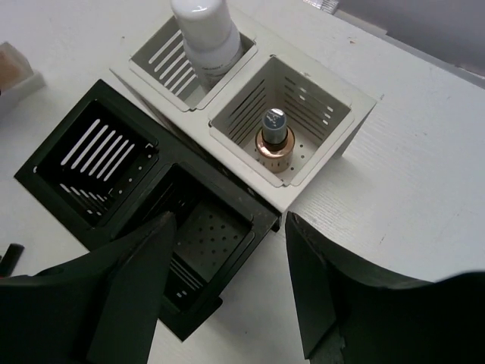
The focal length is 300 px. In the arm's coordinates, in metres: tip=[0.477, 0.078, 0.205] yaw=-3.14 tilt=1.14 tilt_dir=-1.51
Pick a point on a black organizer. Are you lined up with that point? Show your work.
Black organizer: at (110, 170)
Going straight down, the gripper lands at: (243, 231)
Offset right in the picture ≈ -0.152 m
Offset up in the picture ≈ 0.071 m
Picture right, in the arm's axes = (cos(yaw), sin(yaw)) = (cos(-3.14), sin(-3.14)) = (-1.000, -0.002)
Picture up, in the arm's axes = (-sin(yaw), cos(yaw)) = (0.002, -1.000)
Move = offset right × picture right + offset up × picture up = -0.152 × (-1.000, -0.002) + 0.071 × (0.002, -1.000) = (0.152, -0.071) m
New position = tip + move = (0.477, 0.078) + (0.152, -0.071) = (0.629, 0.007) m
Length of the move = √(0.152² + (-0.071)²) = 0.168 m
Lined up (within 0.02 m)? 0.168 ≥ 0.02, so no
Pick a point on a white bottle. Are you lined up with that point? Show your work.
White bottle: at (213, 47)
Going straight down, the gripper lands at: (243, 231)
Offset right in the picture ≈ -0.019 m
Offset up in the picture ≈ 0.125 m
Picture right, in the arm's axes = (cos(yaw), sin(yaw)) = (cos(-3.14), sin(-3.14)) = (-1.000, -0.002)
Picture up, in the arm's axes = (-sin(yaw), cos(yaw)) = (0.002, -1.000)
Move = offset right × picture right + offset up × picture up = -0.019 × (-1.000, -0.002) + 0.125 × (0.002, -1.000) = (0.019, -0.125) m
New position = tip + move = (0.477, 0.078) + (0.019, -0.125) = (0.496, -0.047) m
Length of the move = √(0.019² + (-0.125)²) = 0.126 m
Lined up (within 0.02 m)? 0.126 ≥ 0.02, so no
